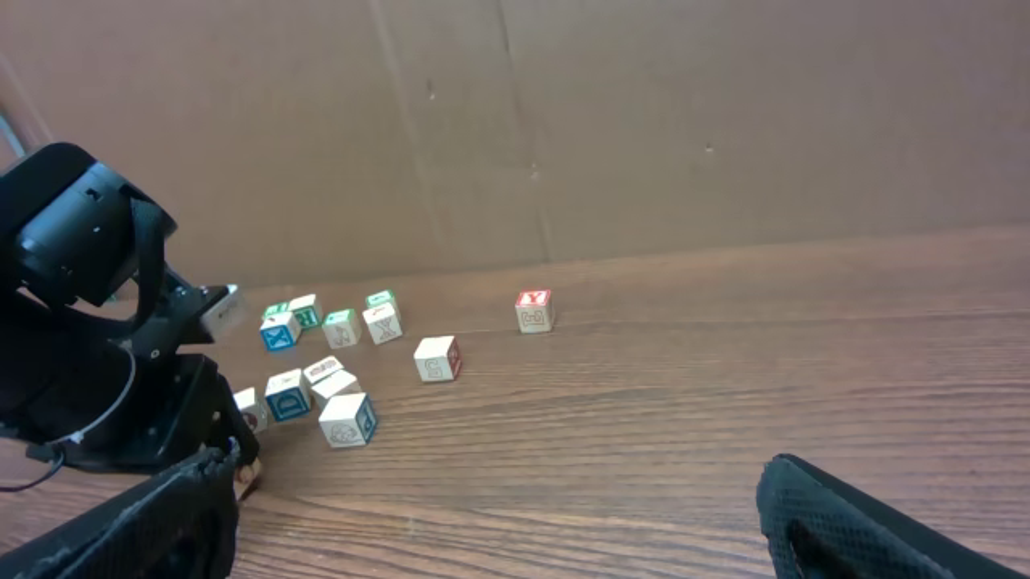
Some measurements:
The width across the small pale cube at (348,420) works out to 1.6 inches.
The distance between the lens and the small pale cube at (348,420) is 15.5 inches.
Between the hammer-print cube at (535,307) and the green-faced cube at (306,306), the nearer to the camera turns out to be the hammer-print cube.
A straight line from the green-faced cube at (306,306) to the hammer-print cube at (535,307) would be 11.3 inches long.
